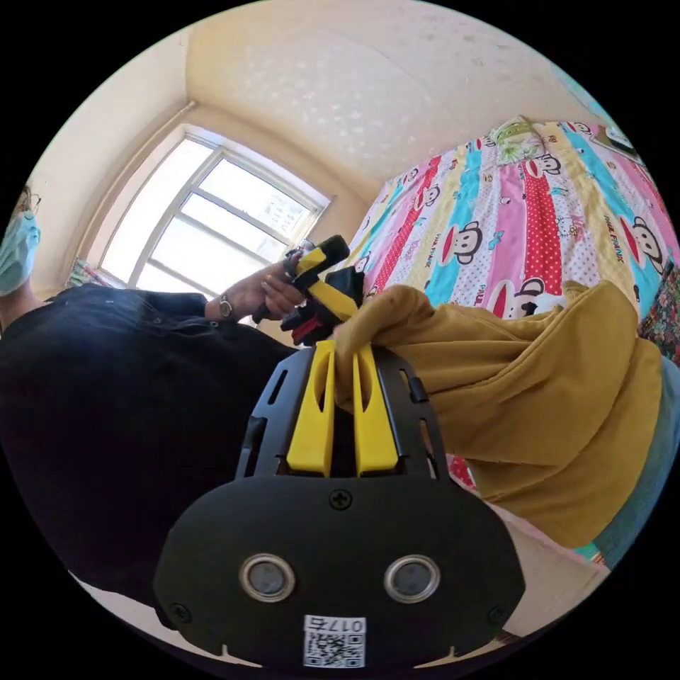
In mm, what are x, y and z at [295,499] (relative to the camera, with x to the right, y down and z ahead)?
(-13, 42, 44)

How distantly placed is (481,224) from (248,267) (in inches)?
72.29

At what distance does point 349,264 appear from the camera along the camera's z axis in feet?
3.869

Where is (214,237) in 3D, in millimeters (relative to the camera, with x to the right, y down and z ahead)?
(-1195, -1013, 1482)

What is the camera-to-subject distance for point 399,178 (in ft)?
3.916

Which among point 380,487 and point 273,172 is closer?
point 380,487

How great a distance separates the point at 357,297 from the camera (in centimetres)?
88.0

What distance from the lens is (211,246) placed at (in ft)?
4.925

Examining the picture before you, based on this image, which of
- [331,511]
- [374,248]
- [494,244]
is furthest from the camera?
[374,248]

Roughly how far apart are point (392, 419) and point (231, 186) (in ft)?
7.777

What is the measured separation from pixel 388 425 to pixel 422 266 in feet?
2.387

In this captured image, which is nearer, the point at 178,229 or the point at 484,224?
the point at 484,224

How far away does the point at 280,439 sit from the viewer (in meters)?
0.065

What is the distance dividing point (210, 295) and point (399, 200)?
1765mm

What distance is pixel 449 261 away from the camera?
567mm

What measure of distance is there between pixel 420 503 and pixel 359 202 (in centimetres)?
219.1

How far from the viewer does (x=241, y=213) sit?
1.513m

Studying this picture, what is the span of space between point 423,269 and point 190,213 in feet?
6.943

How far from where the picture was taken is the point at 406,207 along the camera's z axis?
93.6 cm

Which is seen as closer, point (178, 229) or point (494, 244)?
point (494, 244)

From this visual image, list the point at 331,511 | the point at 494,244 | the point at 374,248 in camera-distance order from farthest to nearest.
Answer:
1. the point at 374,248
2. the point at 494,244
3. the point at 331,511

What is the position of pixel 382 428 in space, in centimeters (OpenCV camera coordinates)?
(1.5, 3.0, 6.9)

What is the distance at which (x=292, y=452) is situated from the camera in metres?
0.062
